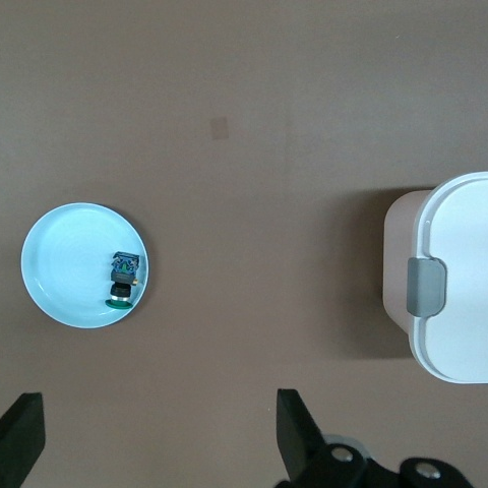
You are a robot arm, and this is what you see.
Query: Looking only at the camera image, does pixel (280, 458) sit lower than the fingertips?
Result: Yes
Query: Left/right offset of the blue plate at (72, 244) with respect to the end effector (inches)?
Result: Left by 6.2 in
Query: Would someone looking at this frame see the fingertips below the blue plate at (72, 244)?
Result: Yes
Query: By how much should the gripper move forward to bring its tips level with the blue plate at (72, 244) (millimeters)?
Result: Around 415 mm
